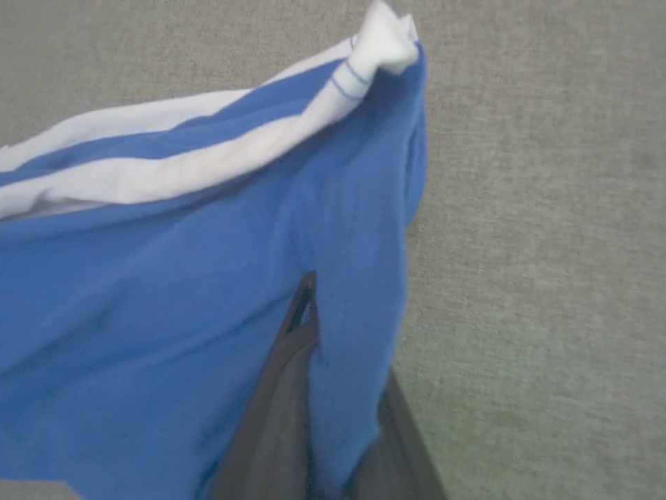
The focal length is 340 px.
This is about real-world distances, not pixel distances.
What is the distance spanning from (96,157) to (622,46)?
8.39 inches

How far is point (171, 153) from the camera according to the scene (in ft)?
0.457

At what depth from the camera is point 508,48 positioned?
0.134 meters

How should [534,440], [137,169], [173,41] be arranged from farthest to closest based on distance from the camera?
[173,41] > [137,169] > [534,440]

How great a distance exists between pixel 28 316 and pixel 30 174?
65 mm

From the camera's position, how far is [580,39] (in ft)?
0.427

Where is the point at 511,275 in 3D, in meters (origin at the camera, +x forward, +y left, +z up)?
(0.116, -0.059, -0.008)

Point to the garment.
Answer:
(111, 277)

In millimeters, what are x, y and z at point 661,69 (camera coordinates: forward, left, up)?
(123, -117, 64)

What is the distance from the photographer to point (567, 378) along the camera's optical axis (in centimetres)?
10.9

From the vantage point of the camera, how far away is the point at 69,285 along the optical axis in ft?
0.467

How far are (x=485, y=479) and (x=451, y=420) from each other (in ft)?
0.063

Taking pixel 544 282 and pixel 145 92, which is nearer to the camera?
pixel 544 282

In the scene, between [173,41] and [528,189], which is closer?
[528,189]

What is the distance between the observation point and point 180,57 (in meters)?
0.158

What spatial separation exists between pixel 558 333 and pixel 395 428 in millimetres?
78

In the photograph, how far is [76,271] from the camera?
0.143m

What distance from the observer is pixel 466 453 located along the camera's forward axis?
0.358ft
